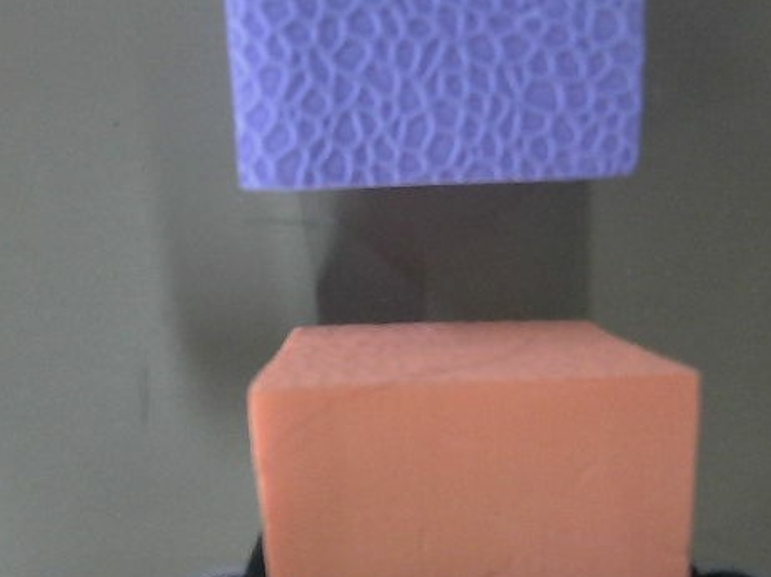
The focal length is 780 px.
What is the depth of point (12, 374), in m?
0.182
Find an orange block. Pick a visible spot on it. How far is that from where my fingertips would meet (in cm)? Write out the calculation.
Where the fingertips would meet: pixel (457, 518), depth ≈ 15.9 cm
Orange block: pixel (474, 486), depth ≈ 10.1 cm
Forward = object depth - fingertip depth = 10.1 - 15.9 = -5.8 cm
Right of the fingertips ≈ -0.2 cm
Down from the fingertips ≈ -1.8 cm
Distance = √(forward² + right² + down²) = √((-5.8)² + (-0.2)² + (-1.8)²) = 6.1 cm
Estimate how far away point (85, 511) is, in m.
0.189
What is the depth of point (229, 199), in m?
0.175
